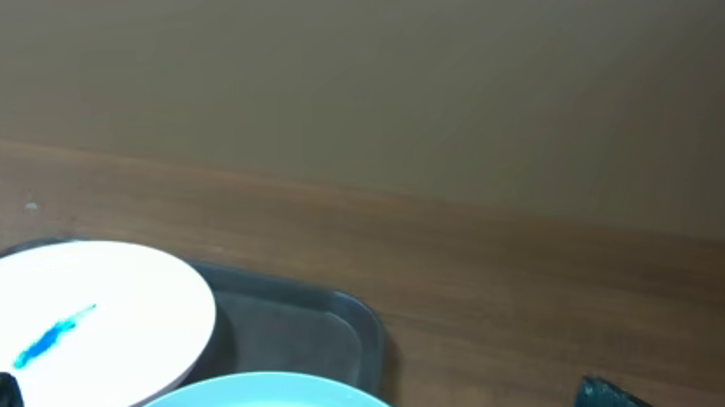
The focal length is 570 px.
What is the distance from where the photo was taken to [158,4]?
0.557 m

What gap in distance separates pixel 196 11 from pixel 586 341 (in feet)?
1.512

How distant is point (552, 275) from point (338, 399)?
27.4 centimetres

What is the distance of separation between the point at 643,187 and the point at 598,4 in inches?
7.54

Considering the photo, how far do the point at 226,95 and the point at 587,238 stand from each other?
397 mm

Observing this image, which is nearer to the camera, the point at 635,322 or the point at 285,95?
the point at 635,322

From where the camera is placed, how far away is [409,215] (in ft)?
1.930

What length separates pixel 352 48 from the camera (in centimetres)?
56.3

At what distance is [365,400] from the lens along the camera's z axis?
1.012ft

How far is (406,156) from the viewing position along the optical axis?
1.997 ft

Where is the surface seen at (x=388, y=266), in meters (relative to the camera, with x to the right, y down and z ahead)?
(0.021, 0.054, 0.495)

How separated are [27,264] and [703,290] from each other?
0.557 m

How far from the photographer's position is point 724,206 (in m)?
0.604

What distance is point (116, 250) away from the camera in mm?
423

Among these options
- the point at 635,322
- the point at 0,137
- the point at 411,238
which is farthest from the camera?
the point at 0,137

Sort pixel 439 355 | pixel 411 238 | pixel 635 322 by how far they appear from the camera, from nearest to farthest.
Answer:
pixel 439 355 < pixel 635 322 < pixel 411 238

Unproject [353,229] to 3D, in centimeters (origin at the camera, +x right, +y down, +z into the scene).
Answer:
(-1.0, 2.5, 54.6)

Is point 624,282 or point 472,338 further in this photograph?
point 624,282

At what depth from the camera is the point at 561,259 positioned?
1.788 feet

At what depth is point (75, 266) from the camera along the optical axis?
406 millimetres

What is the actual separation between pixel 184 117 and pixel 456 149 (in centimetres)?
29.6

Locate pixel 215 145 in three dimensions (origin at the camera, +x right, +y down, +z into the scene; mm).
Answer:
(-165, -65, 621)

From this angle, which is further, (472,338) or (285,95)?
(285,95)
